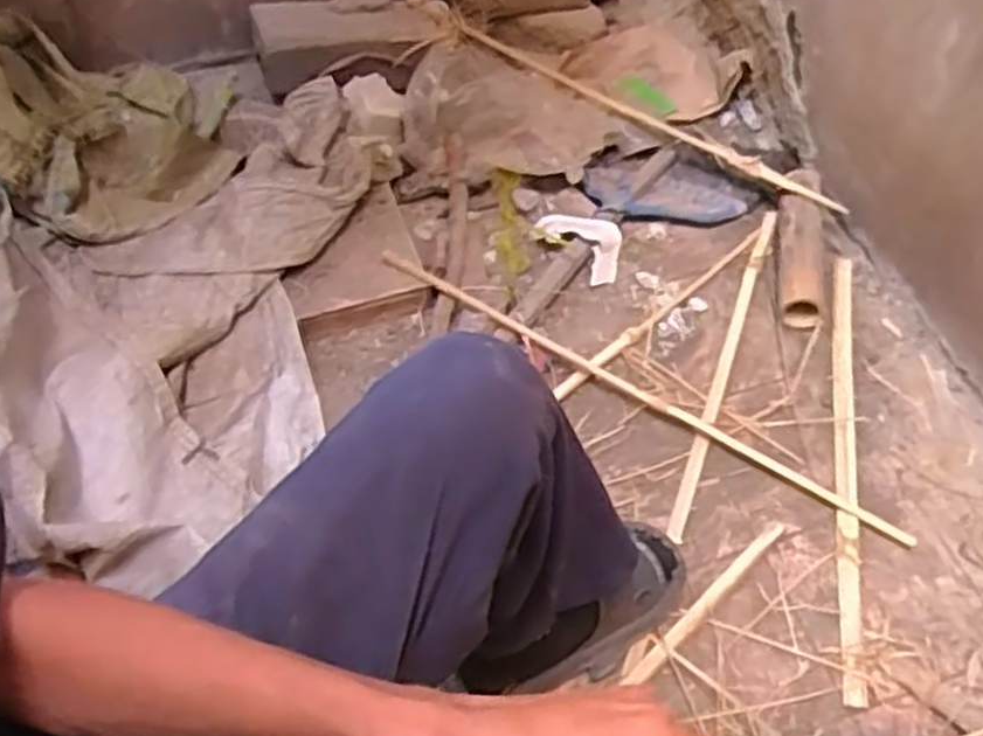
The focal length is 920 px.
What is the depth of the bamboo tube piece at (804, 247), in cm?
126.3
